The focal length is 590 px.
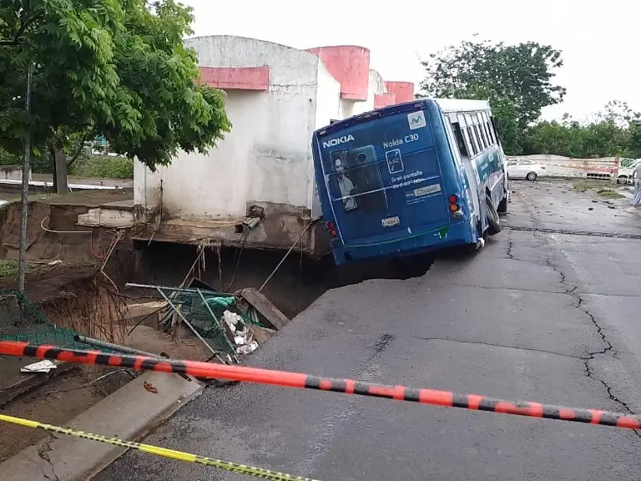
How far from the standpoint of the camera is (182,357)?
717cm

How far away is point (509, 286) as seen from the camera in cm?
841

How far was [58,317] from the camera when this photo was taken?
7.10 m

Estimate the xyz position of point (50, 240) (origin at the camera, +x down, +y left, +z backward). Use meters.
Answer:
(-0.01, 6.43, -13.94)

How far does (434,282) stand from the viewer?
338 inches

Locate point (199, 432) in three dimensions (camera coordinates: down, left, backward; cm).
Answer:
(135, 85, -413)

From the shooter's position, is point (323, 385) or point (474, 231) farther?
point (474, 231)

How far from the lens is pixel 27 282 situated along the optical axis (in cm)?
1071

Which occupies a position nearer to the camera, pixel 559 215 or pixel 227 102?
pixel 227 102

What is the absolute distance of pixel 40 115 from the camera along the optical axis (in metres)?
5.39

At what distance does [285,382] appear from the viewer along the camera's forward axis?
261cm

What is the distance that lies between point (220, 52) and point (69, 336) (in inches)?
335

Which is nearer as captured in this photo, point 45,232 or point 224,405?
point 224,405

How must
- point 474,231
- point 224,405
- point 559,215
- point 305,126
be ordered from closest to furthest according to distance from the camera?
point 224,405 < point 474,231 < point 305,126 < point 559,215

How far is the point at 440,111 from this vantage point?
8.98 metres

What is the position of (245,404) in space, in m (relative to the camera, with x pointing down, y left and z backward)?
(1.27, 0.58, -4.55)

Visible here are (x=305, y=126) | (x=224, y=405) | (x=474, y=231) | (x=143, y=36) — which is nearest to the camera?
(x=224, y=405)

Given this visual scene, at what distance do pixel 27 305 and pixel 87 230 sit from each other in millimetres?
8021

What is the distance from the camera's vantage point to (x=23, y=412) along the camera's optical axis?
508 centimetres

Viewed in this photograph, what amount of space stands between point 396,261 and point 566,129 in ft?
110

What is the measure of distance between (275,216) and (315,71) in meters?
3.15

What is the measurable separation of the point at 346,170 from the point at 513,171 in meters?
26.5

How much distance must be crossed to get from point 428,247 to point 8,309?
6067 mm
